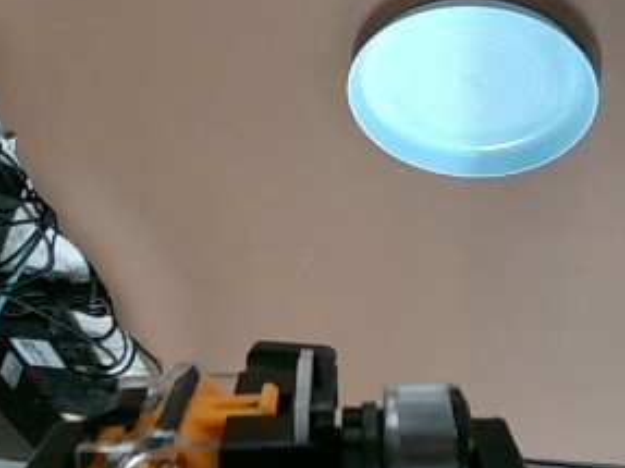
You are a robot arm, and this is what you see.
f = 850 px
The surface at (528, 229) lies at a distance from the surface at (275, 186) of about 242 mm.
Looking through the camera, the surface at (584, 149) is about 687 mm away.
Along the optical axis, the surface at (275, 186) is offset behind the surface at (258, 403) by 652 mm.
